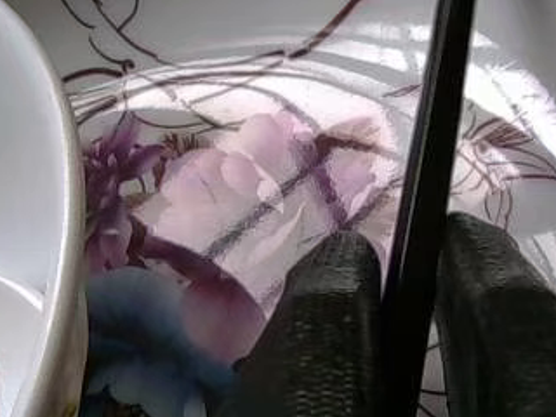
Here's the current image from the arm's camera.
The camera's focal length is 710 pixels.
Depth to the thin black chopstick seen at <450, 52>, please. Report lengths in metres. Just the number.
0.108
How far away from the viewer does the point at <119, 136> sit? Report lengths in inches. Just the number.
5.7
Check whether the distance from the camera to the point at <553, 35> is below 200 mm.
yes
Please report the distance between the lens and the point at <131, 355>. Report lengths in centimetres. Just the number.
11.7
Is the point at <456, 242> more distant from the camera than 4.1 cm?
yes
